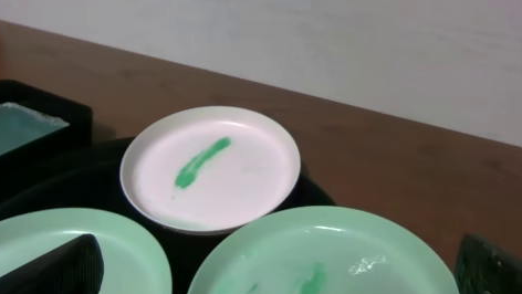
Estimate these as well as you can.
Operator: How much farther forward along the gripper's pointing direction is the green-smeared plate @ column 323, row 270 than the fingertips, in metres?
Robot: Approx. 0.15 metres.
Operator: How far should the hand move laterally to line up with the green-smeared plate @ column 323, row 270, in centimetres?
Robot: Should be 4 centimetres right.
